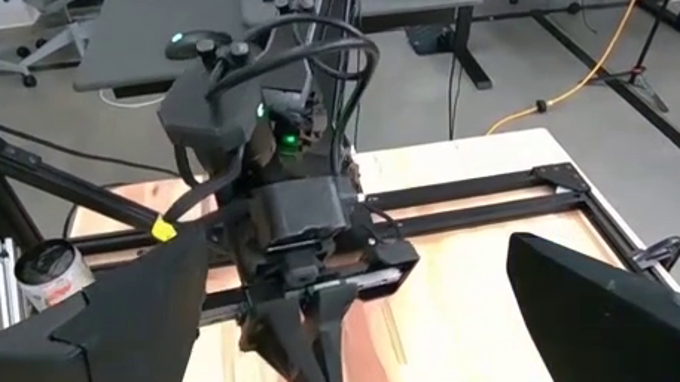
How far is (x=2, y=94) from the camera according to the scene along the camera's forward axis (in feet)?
7.970

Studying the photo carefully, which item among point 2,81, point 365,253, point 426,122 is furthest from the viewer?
point 2,81

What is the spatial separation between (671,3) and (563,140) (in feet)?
5.392

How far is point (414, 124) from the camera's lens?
7.231 feet

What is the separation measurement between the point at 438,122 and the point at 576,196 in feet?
5.119

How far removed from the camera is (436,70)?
2538mm

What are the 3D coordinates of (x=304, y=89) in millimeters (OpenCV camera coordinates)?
(-27, -75, 353)

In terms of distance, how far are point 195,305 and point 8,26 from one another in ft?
12.111

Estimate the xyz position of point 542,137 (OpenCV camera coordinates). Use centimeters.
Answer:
(33.3, -8.9, 80.1)

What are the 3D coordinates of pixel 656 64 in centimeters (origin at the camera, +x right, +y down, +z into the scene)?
(167.3, -67.0, 254.7)

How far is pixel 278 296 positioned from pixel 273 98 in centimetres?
14.4

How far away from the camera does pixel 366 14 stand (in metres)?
0.860

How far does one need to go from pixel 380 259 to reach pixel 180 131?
0.509 ft

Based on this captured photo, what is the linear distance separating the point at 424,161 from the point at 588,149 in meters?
1.597

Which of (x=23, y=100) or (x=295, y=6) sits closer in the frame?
(x=295, y=6)

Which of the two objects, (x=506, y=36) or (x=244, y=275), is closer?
(x=244, y=275)

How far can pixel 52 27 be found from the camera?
287.4 centimetres

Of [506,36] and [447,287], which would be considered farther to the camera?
[506,36]

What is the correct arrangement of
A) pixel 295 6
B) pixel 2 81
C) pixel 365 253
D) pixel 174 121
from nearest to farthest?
pixel 174 121 → pixel 365 253 → pixel 295 6 → pixel 2 81

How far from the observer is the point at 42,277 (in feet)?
1.446

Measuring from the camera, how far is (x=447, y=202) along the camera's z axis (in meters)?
0.699

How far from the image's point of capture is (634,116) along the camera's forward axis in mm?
2224

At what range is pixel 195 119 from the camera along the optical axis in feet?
0.930
